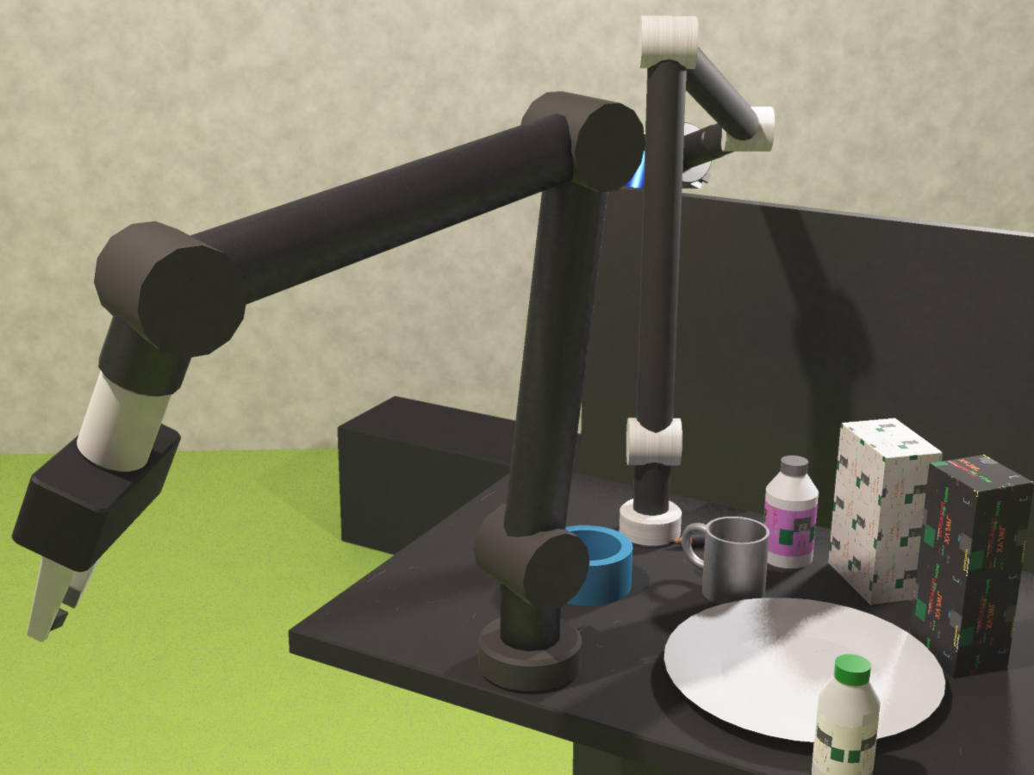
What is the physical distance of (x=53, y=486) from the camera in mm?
965

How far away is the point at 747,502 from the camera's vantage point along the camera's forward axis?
1.968m

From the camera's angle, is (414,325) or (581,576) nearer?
(581,576)

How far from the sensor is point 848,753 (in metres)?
1.193

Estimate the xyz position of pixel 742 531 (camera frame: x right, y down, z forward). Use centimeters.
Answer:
(24.8, 15.9, 155.7)

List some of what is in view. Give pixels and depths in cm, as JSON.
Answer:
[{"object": "mug", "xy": [731, 558], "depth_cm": 150.0}]

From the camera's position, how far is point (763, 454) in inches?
76.14

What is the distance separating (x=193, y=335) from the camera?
37.38 inches

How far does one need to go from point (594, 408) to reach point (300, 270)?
1064mm

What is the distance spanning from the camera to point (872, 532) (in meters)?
1.506

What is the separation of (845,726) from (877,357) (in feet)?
2.399

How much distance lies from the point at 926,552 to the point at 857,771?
284 mm

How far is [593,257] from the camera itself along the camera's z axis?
1.258 m

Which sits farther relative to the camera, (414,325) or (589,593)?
(414,325)

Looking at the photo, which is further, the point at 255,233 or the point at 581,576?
the point at 581,576

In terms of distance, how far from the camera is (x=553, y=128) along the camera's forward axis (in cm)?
119.7

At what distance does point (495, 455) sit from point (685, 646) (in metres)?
1.945

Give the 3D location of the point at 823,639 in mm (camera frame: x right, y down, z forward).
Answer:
(314, 258, 1446)
